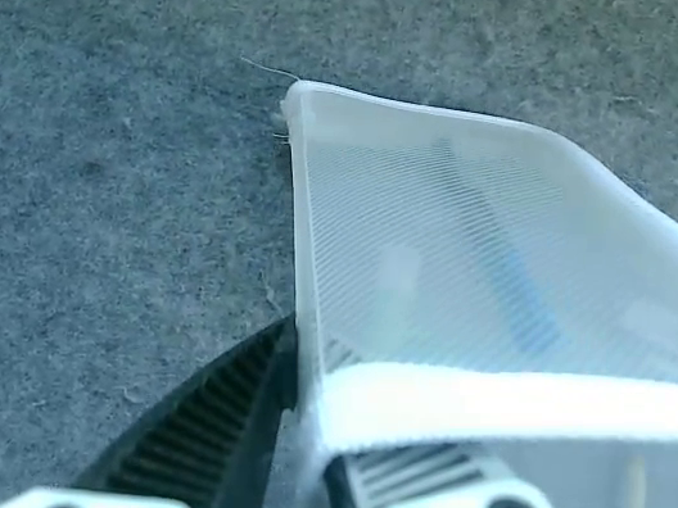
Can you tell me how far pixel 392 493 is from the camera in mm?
82

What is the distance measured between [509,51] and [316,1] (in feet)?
0.335

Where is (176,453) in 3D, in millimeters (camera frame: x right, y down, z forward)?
(-25, 31, 90)

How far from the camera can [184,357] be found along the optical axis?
0.275 meters

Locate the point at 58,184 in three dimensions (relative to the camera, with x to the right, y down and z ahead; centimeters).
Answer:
(-14.1, -3.5, 28.7)

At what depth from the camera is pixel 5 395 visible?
27.2 cm

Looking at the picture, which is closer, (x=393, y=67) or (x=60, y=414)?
(x=60, y=414)

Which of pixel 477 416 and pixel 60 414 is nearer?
pixel 477 416

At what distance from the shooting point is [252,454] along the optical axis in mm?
99

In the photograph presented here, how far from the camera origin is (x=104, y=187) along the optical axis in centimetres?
28.7

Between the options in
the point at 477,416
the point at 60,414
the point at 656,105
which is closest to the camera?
the point at 477,416

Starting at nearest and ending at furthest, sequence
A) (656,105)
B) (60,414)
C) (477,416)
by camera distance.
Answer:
(477,416), (60,414), (656,105)

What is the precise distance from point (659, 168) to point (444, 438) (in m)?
0.254

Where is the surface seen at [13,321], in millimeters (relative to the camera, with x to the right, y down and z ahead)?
(-158, 33, 277)

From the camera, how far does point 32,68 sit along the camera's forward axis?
11.61 inches

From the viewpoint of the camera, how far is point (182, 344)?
0.276 meters

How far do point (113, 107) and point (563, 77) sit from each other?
228 mm

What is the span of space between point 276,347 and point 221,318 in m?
0.159

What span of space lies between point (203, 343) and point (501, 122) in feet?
0.595

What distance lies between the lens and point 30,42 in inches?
11.68

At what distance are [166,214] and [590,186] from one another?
0.666 feet

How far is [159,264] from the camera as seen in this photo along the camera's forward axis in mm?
281
